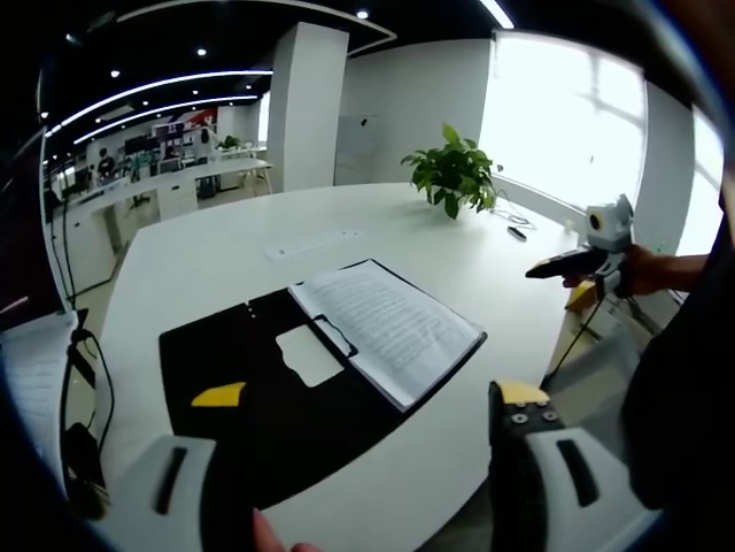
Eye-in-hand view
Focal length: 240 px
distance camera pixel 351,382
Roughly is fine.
0.29 m
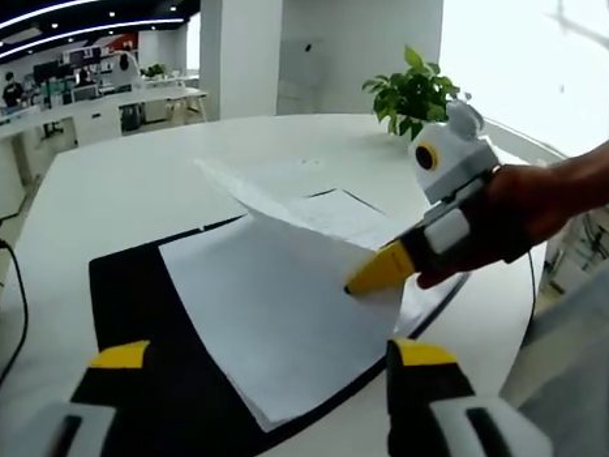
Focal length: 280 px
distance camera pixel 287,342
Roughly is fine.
0.26 m
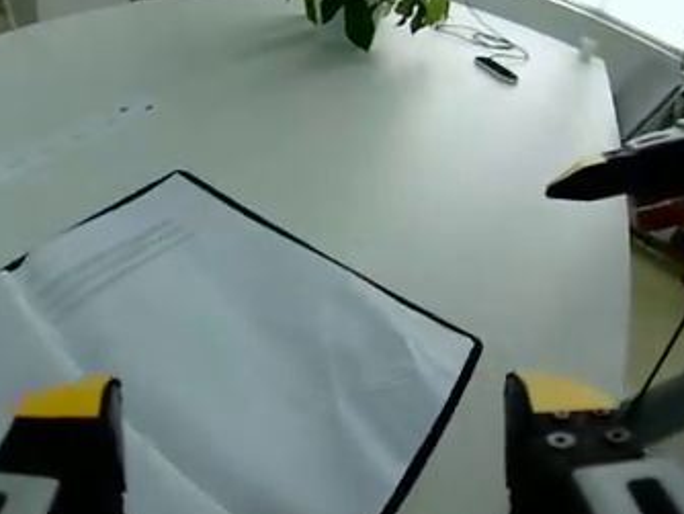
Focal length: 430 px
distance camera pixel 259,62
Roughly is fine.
0.64 m
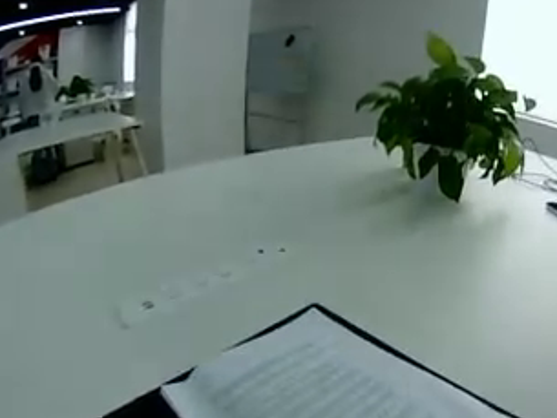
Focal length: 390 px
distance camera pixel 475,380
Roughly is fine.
0.33 m
